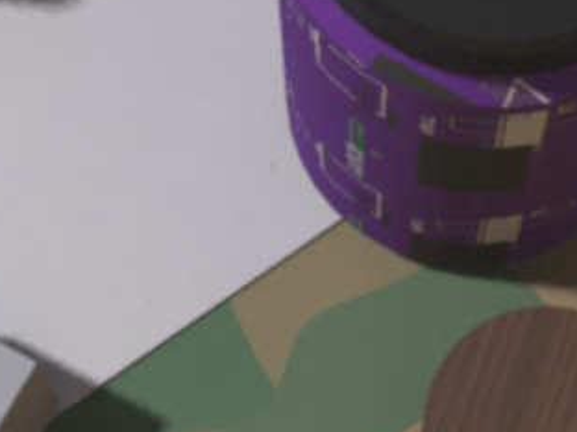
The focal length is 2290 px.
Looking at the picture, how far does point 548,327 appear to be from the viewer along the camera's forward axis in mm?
501

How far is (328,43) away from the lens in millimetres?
442

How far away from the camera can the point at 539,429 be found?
0.494 metres

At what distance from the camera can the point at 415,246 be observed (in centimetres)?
53.0

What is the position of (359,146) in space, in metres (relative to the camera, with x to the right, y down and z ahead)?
(0.015, -0.015, 0.483)

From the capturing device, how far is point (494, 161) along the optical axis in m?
0.464

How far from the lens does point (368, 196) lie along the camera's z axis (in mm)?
511

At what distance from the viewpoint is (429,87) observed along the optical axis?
43.3 centimetres

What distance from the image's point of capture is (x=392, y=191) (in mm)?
498

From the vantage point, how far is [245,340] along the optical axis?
1.780ft
